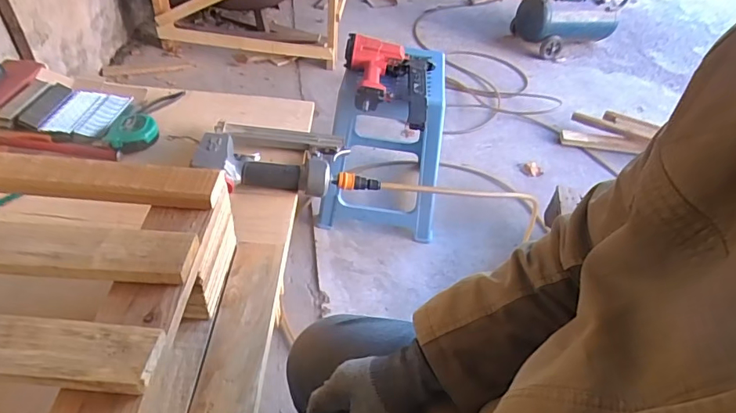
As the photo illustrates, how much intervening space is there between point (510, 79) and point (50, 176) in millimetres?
2114

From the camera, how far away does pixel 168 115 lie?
80.2 centimetres

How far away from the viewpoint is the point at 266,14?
209.6cm

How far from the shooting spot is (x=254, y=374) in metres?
0.489

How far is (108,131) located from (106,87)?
0.508ft

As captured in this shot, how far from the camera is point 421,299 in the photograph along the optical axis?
1.330 meters

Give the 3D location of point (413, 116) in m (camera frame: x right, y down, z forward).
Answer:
(0.114, -0.225, 1.190)

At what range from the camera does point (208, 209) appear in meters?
0.507

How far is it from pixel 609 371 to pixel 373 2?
2690 millimetres

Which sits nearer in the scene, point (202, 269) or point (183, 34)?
point (202, 269)

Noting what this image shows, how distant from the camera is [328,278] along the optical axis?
1355 mm

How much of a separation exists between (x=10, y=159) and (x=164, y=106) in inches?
13.07

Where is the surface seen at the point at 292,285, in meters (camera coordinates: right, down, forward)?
(-0.212, 0.223, 1.337)

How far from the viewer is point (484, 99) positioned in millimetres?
2077

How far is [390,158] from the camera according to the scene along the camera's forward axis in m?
1.732

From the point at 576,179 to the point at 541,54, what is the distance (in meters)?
1.060

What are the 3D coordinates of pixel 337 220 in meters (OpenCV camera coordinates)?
(-0.093, 0.042, 1.472)

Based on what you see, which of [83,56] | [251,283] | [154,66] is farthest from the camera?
[154,66]

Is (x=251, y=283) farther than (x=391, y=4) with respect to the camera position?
No

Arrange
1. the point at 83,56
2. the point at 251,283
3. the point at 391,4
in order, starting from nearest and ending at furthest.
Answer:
the point at 251,283, the point at 83,56, the point at 391,4

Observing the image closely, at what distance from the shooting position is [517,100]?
83.21 inches

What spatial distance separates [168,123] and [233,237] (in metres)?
0.291

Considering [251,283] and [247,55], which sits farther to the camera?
[247,55]
